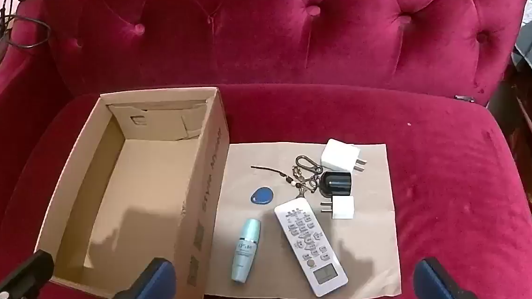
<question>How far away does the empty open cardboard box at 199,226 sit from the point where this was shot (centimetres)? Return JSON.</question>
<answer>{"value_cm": 33.0}</answer>
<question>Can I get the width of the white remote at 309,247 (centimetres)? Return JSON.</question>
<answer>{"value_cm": 4.8}</answer>
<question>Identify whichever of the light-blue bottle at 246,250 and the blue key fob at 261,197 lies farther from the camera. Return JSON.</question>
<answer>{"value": "blue key fob"}</answer>
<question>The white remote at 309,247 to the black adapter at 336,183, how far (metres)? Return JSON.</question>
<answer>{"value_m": 0.096}</answer>
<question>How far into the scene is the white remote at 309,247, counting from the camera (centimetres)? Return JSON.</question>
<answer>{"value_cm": 36.6}</answer>
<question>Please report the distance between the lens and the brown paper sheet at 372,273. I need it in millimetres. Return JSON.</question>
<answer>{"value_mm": 364}</answer>
